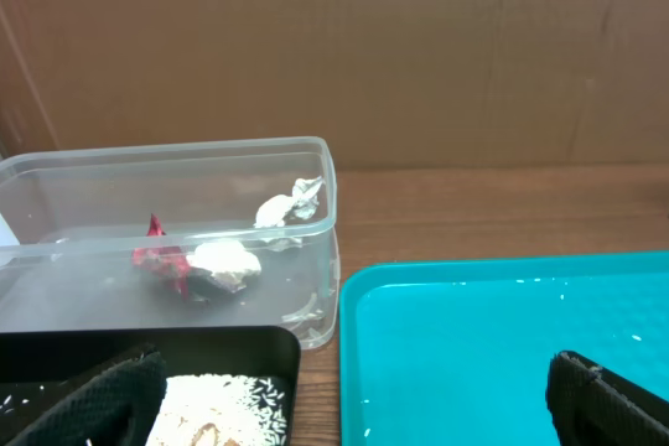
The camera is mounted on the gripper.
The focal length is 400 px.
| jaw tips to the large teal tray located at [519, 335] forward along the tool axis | 17.7 centimetres. |
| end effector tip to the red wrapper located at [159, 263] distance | 22.2 centimetres. |
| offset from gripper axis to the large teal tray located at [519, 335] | 12.9 centimetres to the right, 14.7 centimetres down. |
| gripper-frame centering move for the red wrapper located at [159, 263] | 13.4 centimetres to the left, 7.1 centimetres down. |
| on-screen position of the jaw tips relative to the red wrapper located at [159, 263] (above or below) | Below. |
